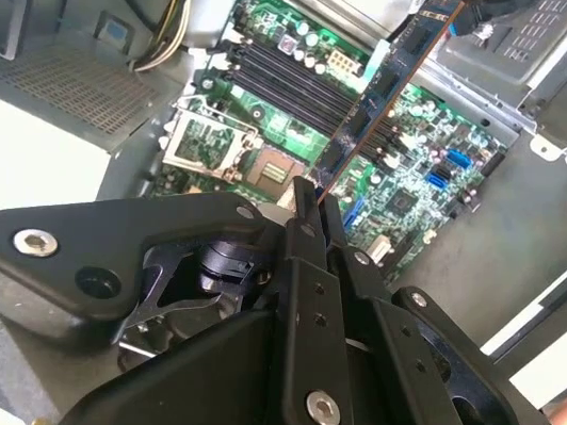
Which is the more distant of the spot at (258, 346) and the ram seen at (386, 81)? The ram seen at (386, 81).
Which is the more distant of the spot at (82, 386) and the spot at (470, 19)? The spot at (470, 19).
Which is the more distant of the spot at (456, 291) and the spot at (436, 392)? The spot at (456, 291).
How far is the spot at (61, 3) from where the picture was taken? Roughly 0.306 m.
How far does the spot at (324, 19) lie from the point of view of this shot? Roughly 0.309 m.
